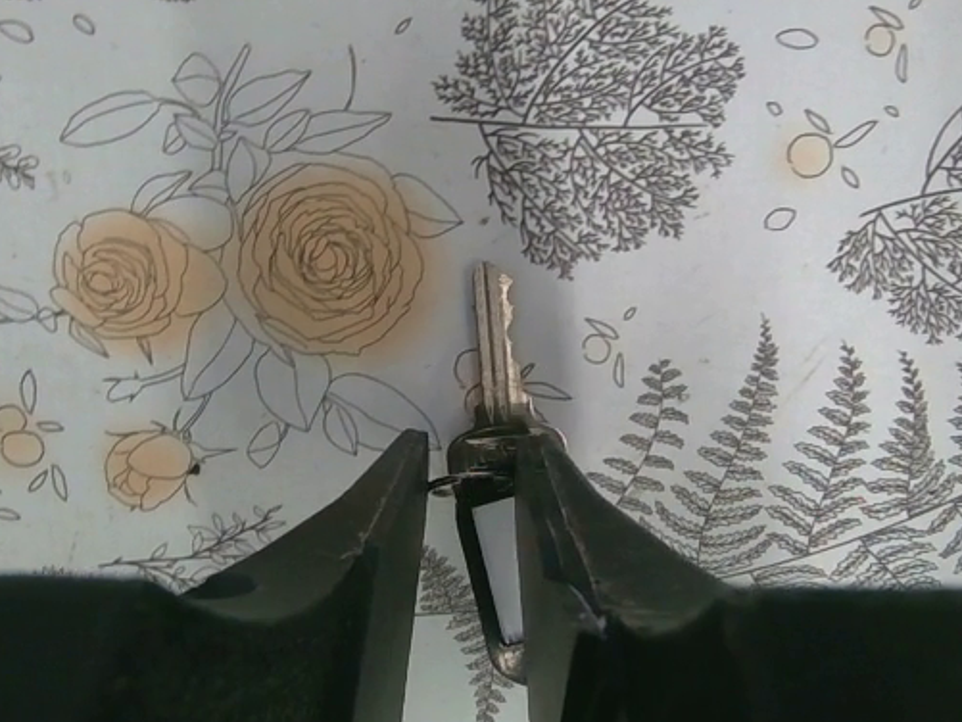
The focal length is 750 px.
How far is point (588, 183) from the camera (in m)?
0.15
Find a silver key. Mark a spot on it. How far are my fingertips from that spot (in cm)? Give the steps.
Where the fingertips would meet: at (467, 455), depth ≈ 14.9 cm
Silver key: at (505, 400), depth ≈ 15.3 cm
Ahead = object depth - fingertip depth = 15.3 - 14.9 = 0.4 cm
Right of the fingertips ≈ 0.8 cm
Down from the fingertips ≈ -1.1 cm
Straight-line distance = sqrt(ahead^2 + right^2 + down^2) = sqrt(0.4^2 + 0.8^2 + (-1.1)^2) = 1.4 cm
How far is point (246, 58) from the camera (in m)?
0.14
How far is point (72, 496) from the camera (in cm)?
15.5
